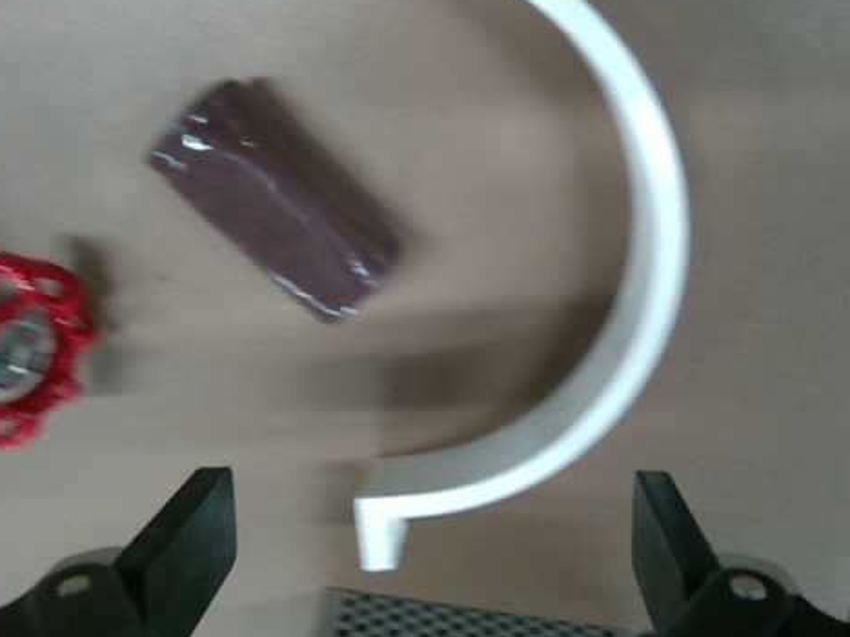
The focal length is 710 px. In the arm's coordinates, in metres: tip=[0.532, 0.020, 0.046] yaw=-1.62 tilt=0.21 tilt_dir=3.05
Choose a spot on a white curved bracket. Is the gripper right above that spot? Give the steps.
White curved bracket: pixel (474, 474)
Where the gripper would land: (444, 396)
Gap right in the image ≈ 0.009 m
Gap up in the image ≈ -0.016 m
Image right, in the arm's axes = (cos(yaw), sin(yaw)) = (cos(-1.62), sin(-1.62)) = (-0.049, -0.999)
Image up, in the arm's axes = (-sin(yaw), cos(yaw)) = (0.999, -0.049)
Move = gap right × image right + gap up × image up = 0.009 × (-0.049, -0.999) + (-0.016) × (0.999, -0.049) = (-0.016, -0.008) m
Target = tip + move = (0.532, 0.020) + (-0.016, -0.008) = (0.516, 0.012) m
Length of the move = √((-0.016)² + (-0.008)²) = 0.018 m
Lined up (within 0.02 m)? 0.018 < 0.02, so yes
